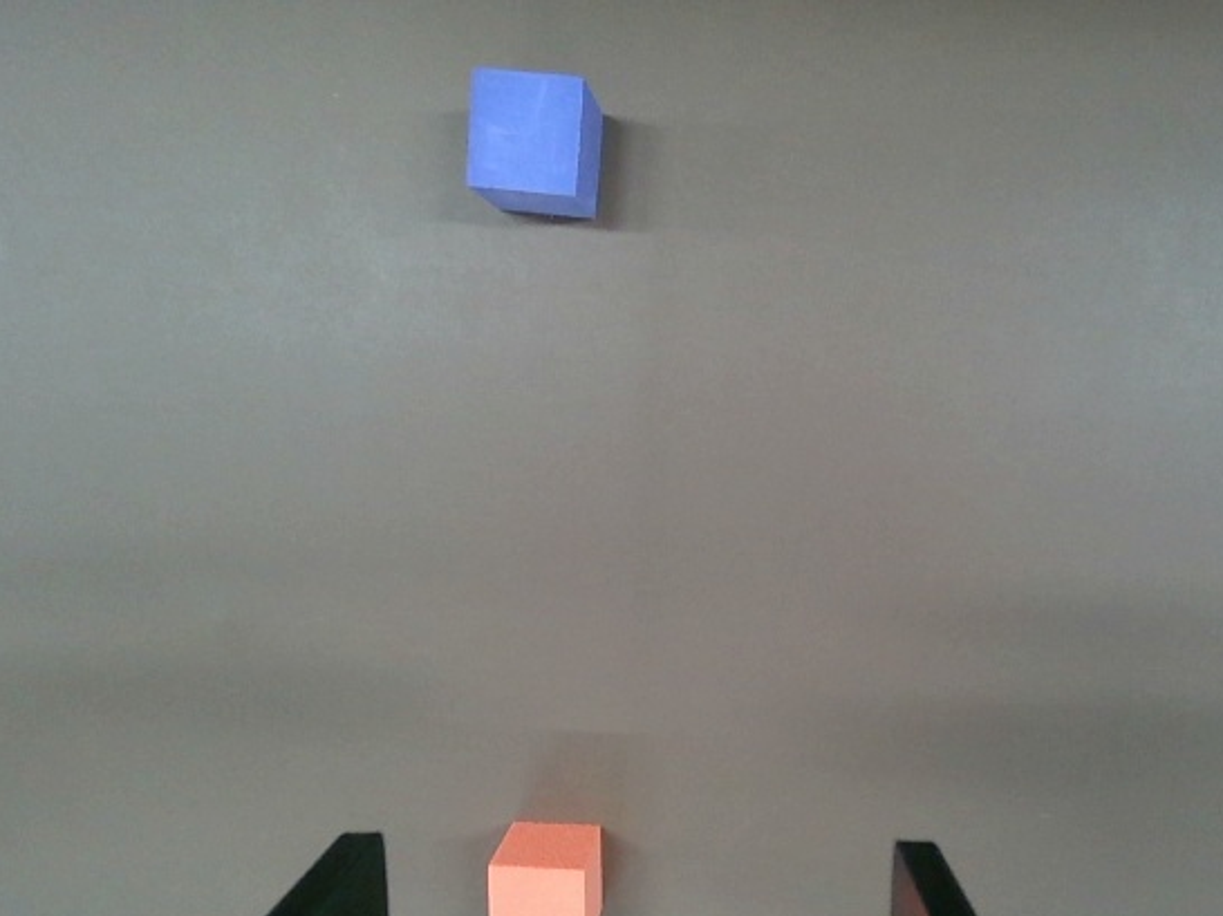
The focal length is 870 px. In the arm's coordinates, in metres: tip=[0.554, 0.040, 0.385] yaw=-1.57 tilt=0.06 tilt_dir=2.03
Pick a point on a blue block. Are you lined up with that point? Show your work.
Blue block: at (536, 124)
Going straight down, the gripper lands at: (713, 548)
Offset right in the picture ≈ -0.088 m
Offset up in the picture ≈ 0.235 m
Picture right, in the arm's axes = (cos(yaw), sin(yaw)) = (cos(-1.57), sin(-1.57)) = (0.001, -1.000)
Picture up, in the arm's axes = (-sin(yaw), cos(yaw)) = (1.000, 0.001)
Move = offset right × picture right + offset up × picture up = -0.088 × (0.001, -1.000) + 0.235 × (1.000, 0.001) = (0.235, 0.088) m
Goal = tip + move = (0.554, 0.040) + (0.235, 0.088) = (0.789, 0.128) m
Distance to move = √(0.235² + 0.088²) = 0.251 m
Lined up (within 0.02 m)? 0.251 ≥ 0.02, so no
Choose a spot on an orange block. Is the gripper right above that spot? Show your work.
Orange block: at (547, 883)
Going straight down, the gripper lands at: (713, 548)
Offset right in the picture ≈ -0.102 m
Offset up in the picture ≈ -0.200 m
Picture right, in the arm's axes = (cos(yaw), sin(yaw)) = (cos(-1.57), sin(-1.57)) = (0.001, -1.000)
Picture up, in the arm's axes = (-sin(yaw), cos(yaw)) = (1.000, 0.001)
Move = offset right × picture right + offset up × picture up = -0.102 × (0.001, -1.000) + (-0.200) × (1.000, 0.001) = (-0.200, 0.102) m
Goal = tip + move = (0.554, 0.040) + (-0.200, 0.102) = (0.354, 0.142) m
Distance to move = √((-0.200)² + 0.102²) = 0.225 m
Lined up (within 0.02 m)? 0.225 ≥ 0.02, so no
